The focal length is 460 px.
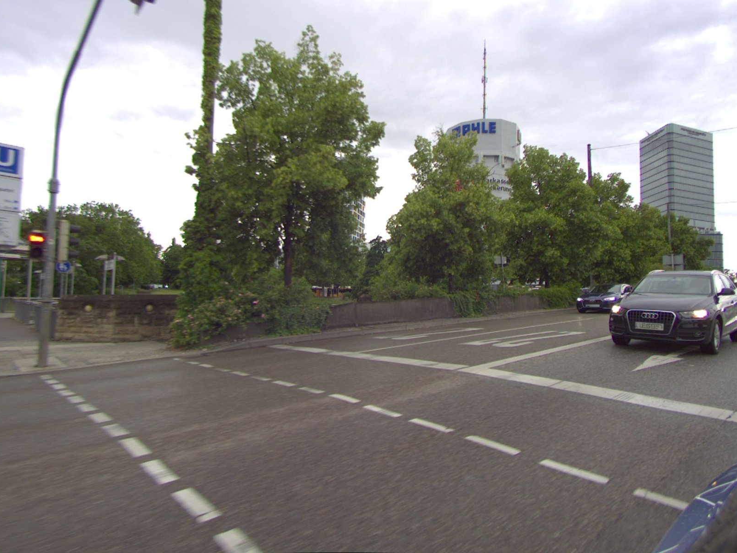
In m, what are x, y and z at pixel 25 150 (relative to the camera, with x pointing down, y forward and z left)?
(-2.80, 10.15, 7.96)

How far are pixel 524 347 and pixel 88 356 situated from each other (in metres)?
9.89

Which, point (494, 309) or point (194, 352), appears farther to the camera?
point (494, 309)

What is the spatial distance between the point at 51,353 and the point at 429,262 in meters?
14.7

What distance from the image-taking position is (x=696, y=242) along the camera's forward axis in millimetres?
57039

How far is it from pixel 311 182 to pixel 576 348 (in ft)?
23.9

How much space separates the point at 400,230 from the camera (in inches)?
912

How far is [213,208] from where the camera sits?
13.3m

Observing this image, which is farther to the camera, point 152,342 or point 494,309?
point 494,309

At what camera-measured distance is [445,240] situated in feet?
62.0

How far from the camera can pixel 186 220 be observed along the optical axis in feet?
42.3

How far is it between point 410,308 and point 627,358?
9.31 m

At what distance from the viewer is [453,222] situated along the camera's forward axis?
741 inches

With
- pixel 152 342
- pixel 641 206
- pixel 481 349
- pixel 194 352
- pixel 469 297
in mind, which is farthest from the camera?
pixel 641 206

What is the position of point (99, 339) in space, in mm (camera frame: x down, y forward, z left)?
(1939, 14209, 8609)

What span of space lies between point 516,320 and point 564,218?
11080 mm

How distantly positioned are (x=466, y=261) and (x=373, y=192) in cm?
720

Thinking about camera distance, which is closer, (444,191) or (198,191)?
(198,191)

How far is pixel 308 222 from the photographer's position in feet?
50.6

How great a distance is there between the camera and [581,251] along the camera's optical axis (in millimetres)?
26496

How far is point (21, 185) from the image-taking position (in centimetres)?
1003

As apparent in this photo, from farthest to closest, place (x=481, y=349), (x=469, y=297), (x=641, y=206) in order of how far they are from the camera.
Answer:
(x=641, y=206) → (x=469, y=297) → (x=481, y=349)

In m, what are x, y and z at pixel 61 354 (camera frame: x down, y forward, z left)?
(1.86, 10.91, 7.57)
